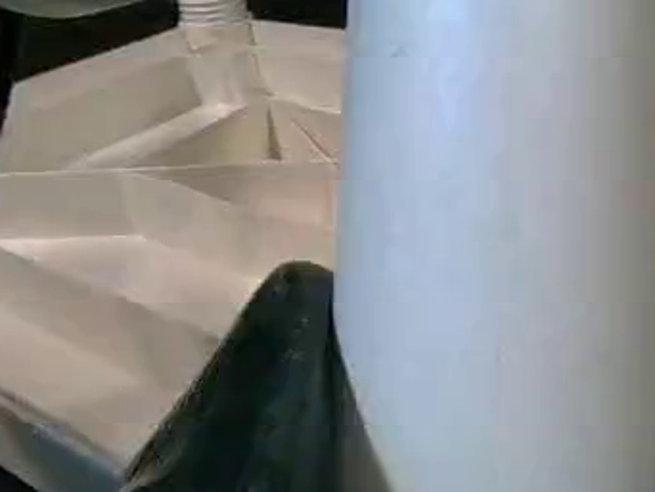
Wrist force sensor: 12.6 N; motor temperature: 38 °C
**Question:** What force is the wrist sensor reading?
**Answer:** 12.6 N

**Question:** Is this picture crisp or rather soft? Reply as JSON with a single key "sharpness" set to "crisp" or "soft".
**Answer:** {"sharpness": "soft"}

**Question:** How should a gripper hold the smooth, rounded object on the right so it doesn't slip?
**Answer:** Grip both sides evenly, with gentle, steady pressure.

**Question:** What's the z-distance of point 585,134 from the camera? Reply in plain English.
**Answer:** About 7.6 cm from the camera.

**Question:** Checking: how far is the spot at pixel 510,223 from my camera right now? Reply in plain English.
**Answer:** Maybe 7.6 cm.

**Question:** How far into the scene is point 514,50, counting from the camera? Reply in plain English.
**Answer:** 7.7 cm from the camera.

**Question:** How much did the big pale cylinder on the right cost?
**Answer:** Can't tell from a photo.

